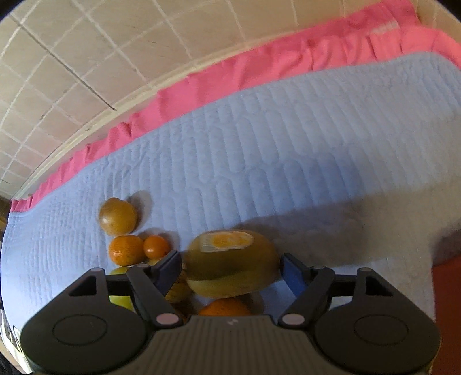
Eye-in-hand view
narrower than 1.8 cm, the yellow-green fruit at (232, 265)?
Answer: no
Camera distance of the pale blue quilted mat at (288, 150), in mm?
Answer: Estimated at 188 mm.
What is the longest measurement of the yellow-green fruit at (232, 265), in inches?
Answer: Somewhere around 2.3 in.
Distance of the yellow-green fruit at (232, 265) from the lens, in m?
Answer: The depth is 0.120 m.
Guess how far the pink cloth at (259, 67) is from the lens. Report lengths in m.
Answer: Somewhere near 0.215 m.
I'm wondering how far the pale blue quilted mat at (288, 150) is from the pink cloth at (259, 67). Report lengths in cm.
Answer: Around 11.6 cm, point to point.
